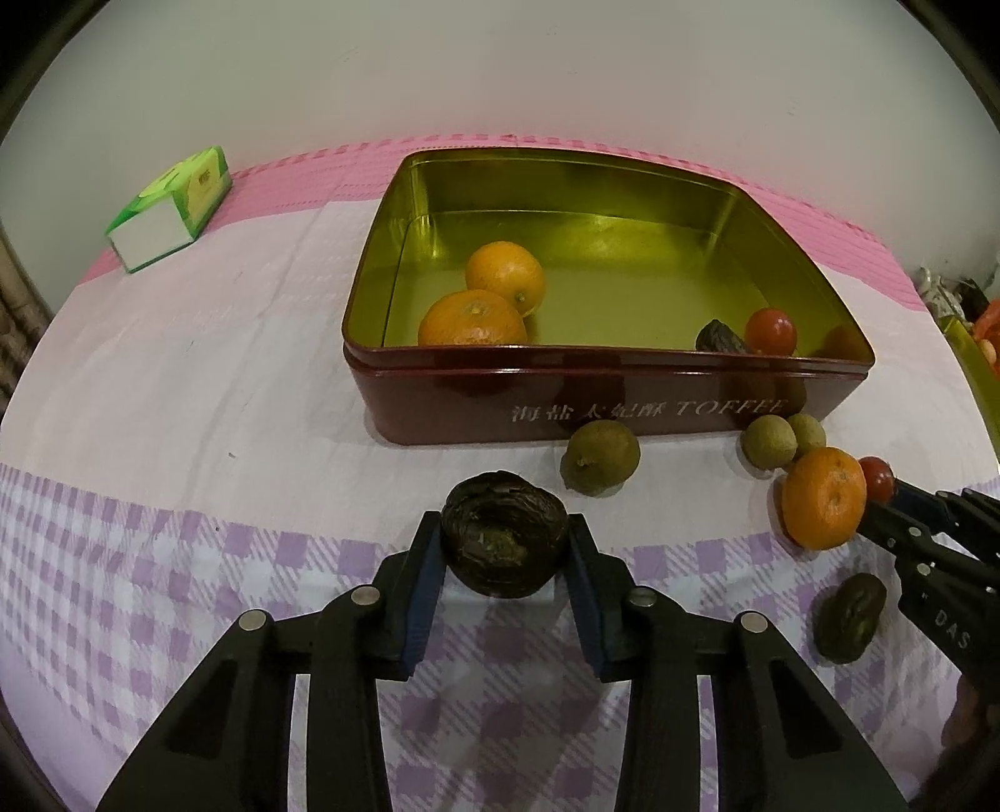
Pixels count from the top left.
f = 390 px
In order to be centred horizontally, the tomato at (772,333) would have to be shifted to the left.
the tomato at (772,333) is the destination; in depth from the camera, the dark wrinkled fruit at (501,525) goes farther
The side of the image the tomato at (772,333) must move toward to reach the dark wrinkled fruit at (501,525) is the left.
